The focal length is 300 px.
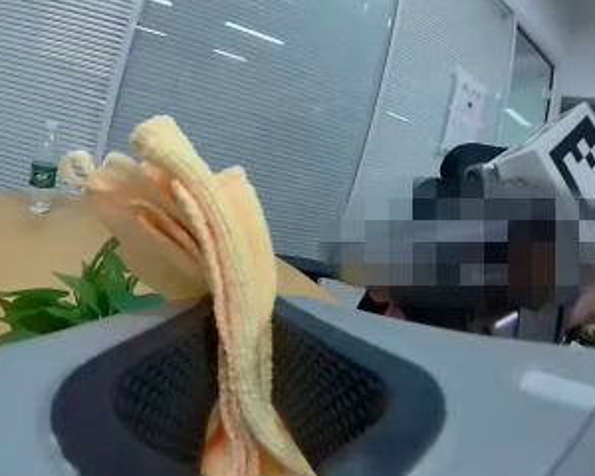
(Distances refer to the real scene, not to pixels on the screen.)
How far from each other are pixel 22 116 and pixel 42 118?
0.257 ft

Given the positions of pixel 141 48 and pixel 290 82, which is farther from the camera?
pixel 290 82

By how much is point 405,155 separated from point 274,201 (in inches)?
30.15

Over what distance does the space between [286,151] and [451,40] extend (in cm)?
123.2

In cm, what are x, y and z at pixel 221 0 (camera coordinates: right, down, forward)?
(-26.2, -87.1, 85.0)

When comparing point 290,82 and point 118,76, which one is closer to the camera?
point 118,76

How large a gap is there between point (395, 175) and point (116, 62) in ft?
4.609

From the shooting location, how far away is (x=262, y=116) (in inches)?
43.56

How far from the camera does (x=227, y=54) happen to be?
3.104 feet

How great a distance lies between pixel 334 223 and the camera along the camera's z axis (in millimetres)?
1468

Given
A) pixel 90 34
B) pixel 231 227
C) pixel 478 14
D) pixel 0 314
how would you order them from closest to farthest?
pixel 231 227 < pixel 0 314 < pixel 90 34 < pixel 478 14

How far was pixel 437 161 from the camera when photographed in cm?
166.4

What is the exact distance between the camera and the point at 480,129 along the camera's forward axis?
1.773 m

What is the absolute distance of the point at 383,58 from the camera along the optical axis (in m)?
1.259

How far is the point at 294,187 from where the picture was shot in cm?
129.4

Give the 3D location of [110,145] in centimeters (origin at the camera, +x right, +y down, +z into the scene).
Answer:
(-66.6, -30.2, 89.4)

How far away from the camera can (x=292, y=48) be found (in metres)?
1.049

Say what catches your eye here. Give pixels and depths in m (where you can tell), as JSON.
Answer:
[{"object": "plant", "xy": [68, 302]}, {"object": "cloth", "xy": [203, 231], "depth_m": 0.085}]
